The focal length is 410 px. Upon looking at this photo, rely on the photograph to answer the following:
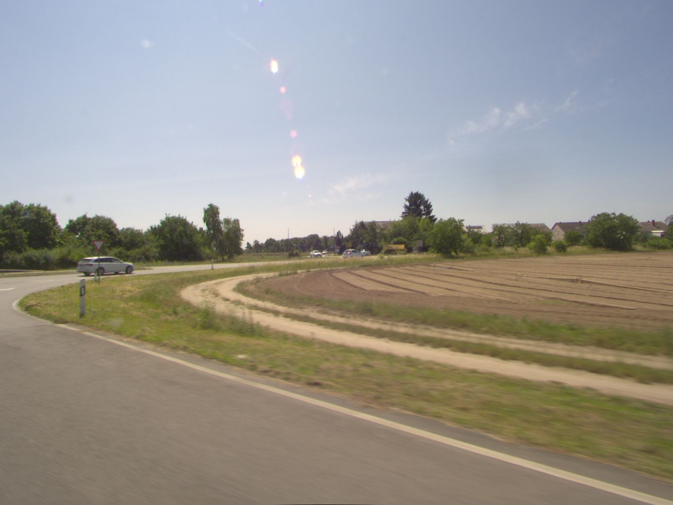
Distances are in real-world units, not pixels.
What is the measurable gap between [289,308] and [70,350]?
26.3ft

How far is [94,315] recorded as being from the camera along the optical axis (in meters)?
10.5

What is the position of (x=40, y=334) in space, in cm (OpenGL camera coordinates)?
(-613, -162, -831)

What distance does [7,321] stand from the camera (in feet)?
33.1

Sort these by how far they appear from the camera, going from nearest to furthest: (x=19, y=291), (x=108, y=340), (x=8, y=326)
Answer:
(x=108, y=340) < (x=8, y=326) < (x=19, y=291)

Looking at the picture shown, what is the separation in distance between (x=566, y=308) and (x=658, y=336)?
4.39 meters

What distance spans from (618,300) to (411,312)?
8677 millimetres

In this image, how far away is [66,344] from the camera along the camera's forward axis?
7431 millimetres

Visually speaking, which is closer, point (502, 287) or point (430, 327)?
point (430, 327)

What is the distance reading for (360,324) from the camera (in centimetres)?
1001

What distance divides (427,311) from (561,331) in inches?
128

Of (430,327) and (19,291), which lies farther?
(19,291)

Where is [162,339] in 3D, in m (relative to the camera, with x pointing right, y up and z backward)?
(-3.29, -1.58, -7.68)

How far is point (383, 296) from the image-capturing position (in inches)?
633

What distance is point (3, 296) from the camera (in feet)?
55.3

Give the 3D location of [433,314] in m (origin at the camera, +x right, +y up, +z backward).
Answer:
(2.49, -1.54, -10.76)

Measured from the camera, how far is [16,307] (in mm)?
13055

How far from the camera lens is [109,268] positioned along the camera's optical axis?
33448 mm

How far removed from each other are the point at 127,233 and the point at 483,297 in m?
77.5

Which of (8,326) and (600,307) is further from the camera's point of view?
(600,307)

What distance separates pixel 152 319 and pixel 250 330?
3.95m

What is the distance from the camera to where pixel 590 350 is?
26.4 ft

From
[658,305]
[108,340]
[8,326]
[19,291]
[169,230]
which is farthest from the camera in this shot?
[169,230]
